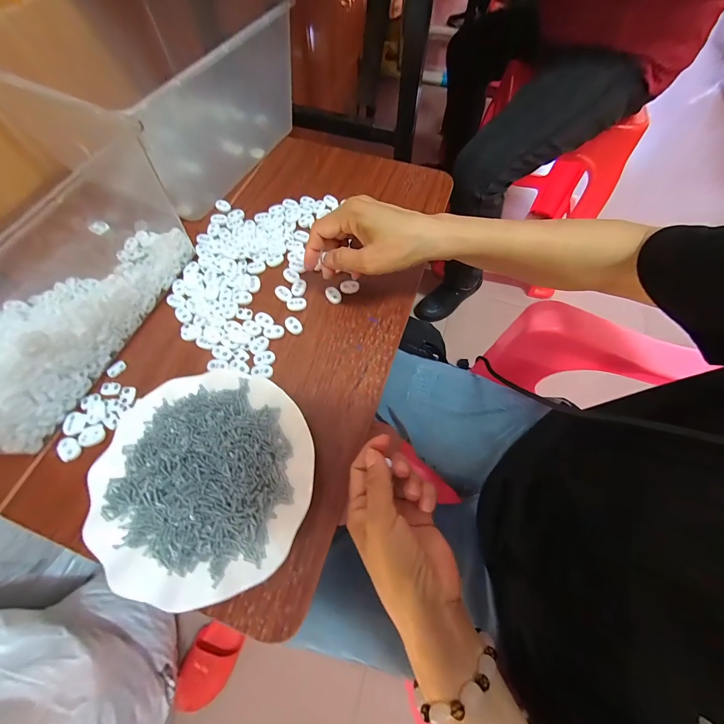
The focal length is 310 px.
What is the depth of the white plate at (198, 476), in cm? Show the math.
Endpoints: (202, 373), (201, 609)
Actual size ≈ 21.1 cm
Apparent size = √((202 - 201)² + (609 - 373)²) = 236 px
Depth = focal length × actual size / apparent size = 310 × 21.1 / 236 = 27.7 cm
